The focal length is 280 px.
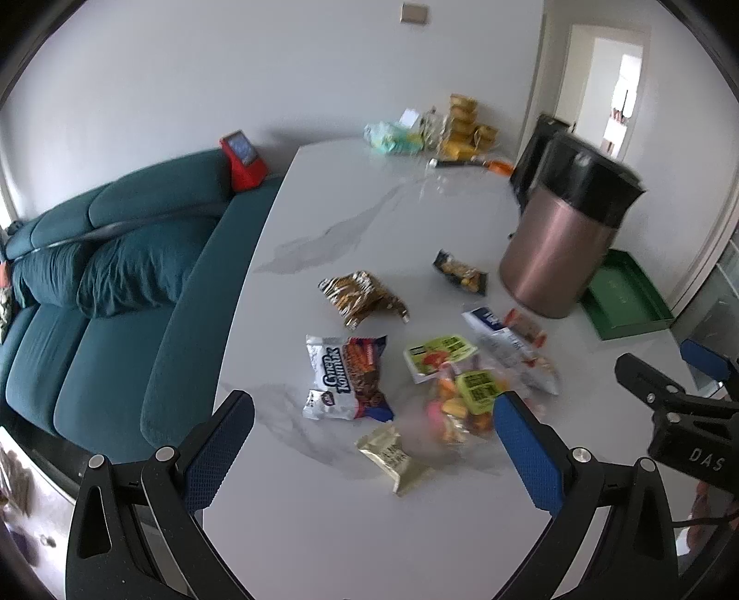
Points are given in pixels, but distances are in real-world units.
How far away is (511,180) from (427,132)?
286 millimetres

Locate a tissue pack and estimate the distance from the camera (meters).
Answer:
(393, 136), 0.686 meters

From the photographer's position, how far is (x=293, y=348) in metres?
0.305

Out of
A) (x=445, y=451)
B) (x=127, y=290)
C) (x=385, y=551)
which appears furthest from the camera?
(x=127, y=290)

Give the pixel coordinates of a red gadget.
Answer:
(243, 159)

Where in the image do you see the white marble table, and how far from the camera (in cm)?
(351, 217), 48.7 cm

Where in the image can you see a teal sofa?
(106, 277)

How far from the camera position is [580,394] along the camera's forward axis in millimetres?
278

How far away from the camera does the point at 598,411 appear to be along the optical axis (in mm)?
260

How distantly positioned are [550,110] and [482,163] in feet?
6.058

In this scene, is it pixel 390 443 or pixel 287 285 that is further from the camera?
pixel 287 285

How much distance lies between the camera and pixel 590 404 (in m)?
0.268

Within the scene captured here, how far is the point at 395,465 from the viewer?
0.212m

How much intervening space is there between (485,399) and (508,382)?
0.080 m

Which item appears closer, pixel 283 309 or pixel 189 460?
pixel 189 460

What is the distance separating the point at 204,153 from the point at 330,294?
2.953 ft

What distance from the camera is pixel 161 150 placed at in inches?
31.93

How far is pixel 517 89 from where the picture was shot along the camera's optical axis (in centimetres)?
71.4

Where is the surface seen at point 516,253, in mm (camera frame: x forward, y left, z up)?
(359, -205, 82)

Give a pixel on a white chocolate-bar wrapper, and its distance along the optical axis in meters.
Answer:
(347, 376), 0.250 meters

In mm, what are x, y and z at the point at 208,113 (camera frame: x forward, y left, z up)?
(751, 619, 757)

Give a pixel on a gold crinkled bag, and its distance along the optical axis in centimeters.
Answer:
(363,298), 30.0 centimeters

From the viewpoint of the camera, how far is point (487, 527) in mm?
187
